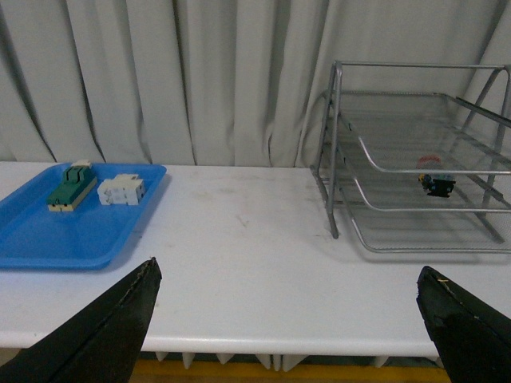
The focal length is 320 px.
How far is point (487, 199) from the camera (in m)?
0.585
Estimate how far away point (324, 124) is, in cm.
65.3
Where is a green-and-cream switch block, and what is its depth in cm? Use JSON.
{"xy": [70, 184], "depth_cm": 61.1}
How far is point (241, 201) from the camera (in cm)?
63.2
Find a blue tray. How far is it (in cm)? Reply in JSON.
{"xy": [32, 239], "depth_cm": 51.6}
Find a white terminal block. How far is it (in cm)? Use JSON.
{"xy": [121, 189], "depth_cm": 58.6}
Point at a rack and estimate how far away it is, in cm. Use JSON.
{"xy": [332, 152], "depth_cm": 54.5}
